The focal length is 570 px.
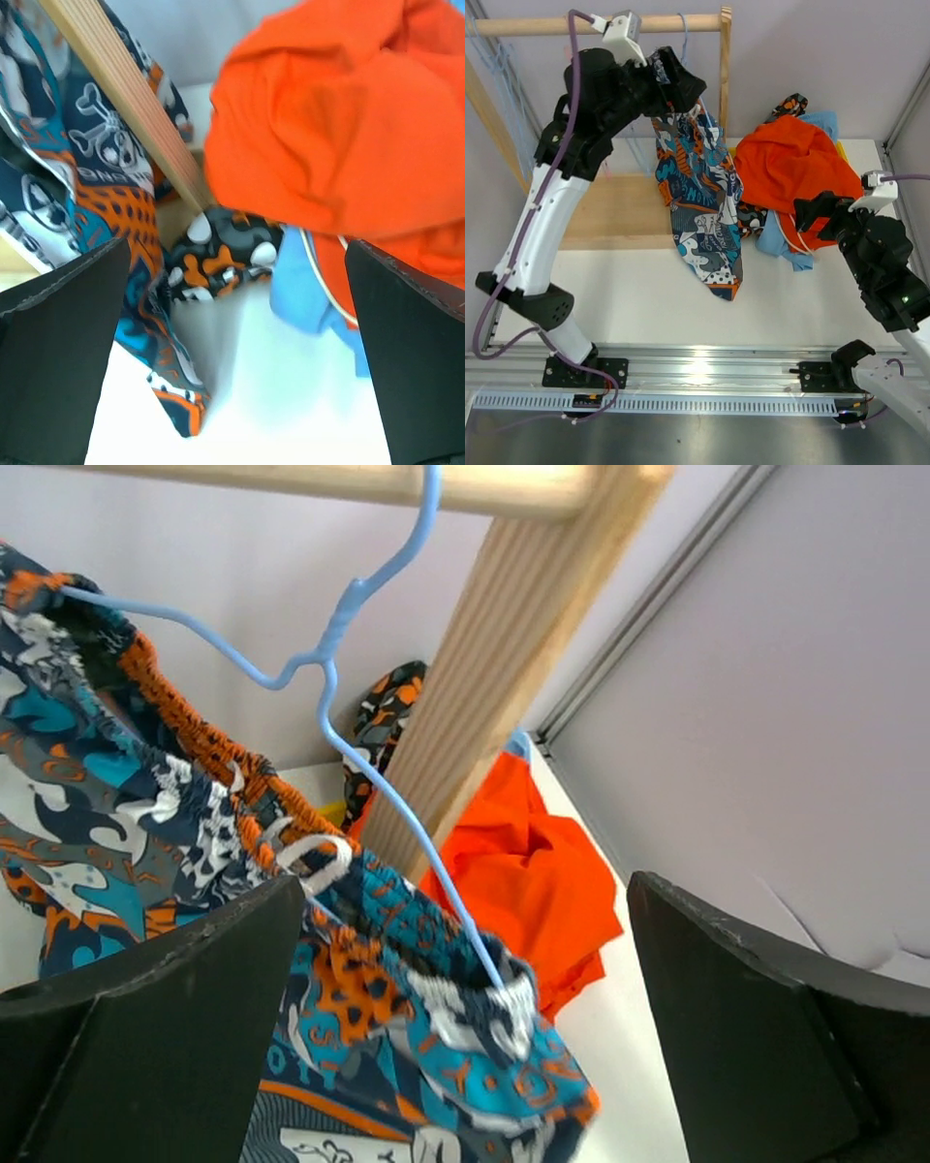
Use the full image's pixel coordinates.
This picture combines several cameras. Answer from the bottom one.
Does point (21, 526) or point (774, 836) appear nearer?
point (21, 526)

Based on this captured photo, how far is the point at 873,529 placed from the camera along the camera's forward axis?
0.605 meters

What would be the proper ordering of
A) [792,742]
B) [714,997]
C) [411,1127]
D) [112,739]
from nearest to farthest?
[714,997]
[112,739]
[411,1127]
[792,742]

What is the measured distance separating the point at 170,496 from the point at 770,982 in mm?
472

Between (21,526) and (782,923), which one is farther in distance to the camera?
(782,923)

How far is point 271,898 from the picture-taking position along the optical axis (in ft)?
0.412

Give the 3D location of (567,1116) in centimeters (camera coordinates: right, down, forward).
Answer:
(3.8, 13.1, 25.5)

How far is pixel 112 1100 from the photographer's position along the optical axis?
0.070 m

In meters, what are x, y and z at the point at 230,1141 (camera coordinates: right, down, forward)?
(-0.047, 0.058, 0.104)

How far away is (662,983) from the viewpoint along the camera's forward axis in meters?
0.125

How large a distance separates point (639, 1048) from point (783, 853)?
318 millimetres

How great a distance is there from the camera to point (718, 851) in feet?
2.712

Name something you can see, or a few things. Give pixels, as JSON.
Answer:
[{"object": "light blue wire hanger", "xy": [340, 621]}]

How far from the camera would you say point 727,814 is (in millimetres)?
804

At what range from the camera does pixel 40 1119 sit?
0.062 metres

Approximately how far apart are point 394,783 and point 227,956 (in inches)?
7.49

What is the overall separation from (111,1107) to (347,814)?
579mm

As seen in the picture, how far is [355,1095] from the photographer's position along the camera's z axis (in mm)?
320
